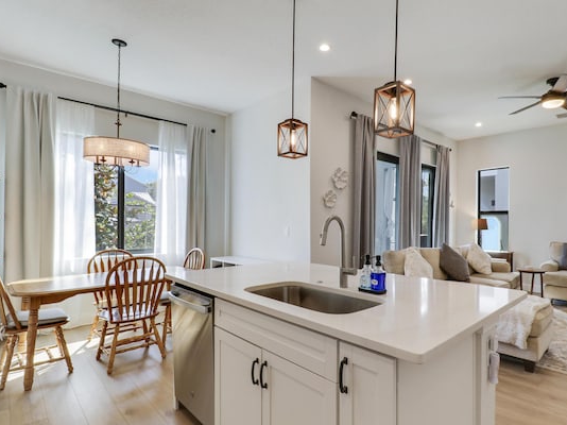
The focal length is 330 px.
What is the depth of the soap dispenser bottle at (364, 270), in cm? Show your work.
Endpoints: (367, 254), (363, 290)
Physical span ≈ 18.5 cm
Apparent span = √((367 - 363)² + (290 - 254)²) = 36 px
Distance = focal length × physical span / apparent span = 330 × 18.5 / 36 = 169.6 cm
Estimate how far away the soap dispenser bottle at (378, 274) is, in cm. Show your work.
Endpoints: (378, 254), (378, 294)
Physical span ≈ 19.5 cm
Apparent span = 294 - 254 = 40 px
Distance = focal length × physical span / apparent span = 330 × 19.5 / 40 = 160.9 cm
